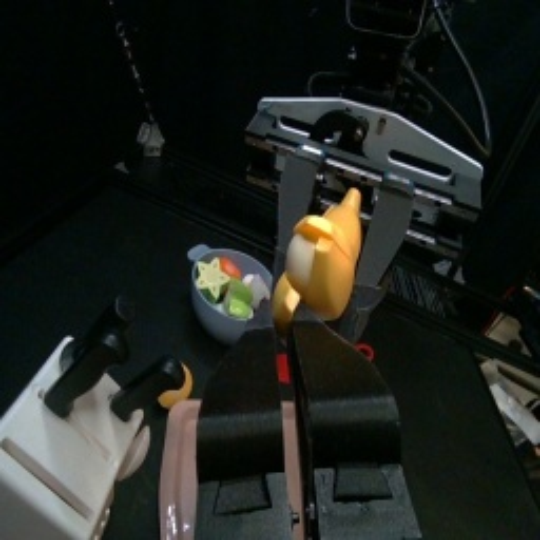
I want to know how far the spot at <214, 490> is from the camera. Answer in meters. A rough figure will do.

The depth of the spot at <214, 490> is 0.07 m.

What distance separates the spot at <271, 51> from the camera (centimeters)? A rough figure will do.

The range from the camera to the spot at <271, 51> is 69 cm.

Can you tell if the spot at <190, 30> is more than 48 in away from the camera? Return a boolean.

False

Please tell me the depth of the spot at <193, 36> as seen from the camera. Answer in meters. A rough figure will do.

Looking through the camera, the spot at <193, 36> is about 0.69 m away.

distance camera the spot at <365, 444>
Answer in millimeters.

Relative to the camera, the spot at <365, 444> sits at a depth of 71 mm.

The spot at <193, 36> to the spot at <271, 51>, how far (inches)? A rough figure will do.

The spot at <193, 36> and the spot at <271, 51> are 7 in apart.

